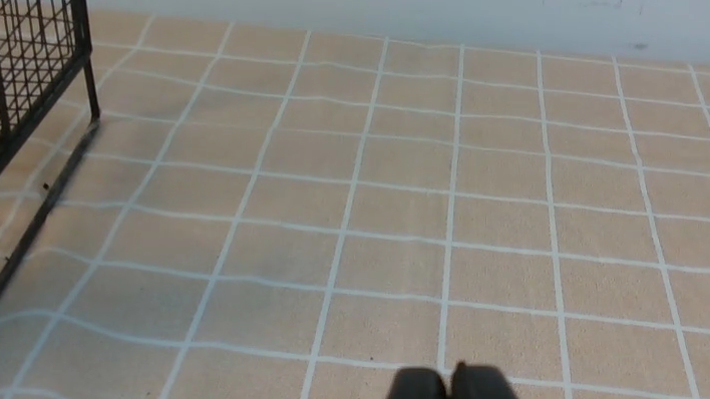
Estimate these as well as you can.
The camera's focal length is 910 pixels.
Need depth of point column 337, row 83 from the camera.
553 mm
Any idea how far point column 536, row 203 is from point column 337, row 83?
160 mm
Say the depth of point column 226, row 191.
453 mm
Estimate, in the real 3D scene, the distance from point column 498, row 213 to point column 190, row 105.
192 mm
Tell me which of point column 672, row 393 and point column 190, row 105 sits nearer to the lens.
point column 672, row 393
Estimate the camera's range to point column 498, row 213.
444 mm
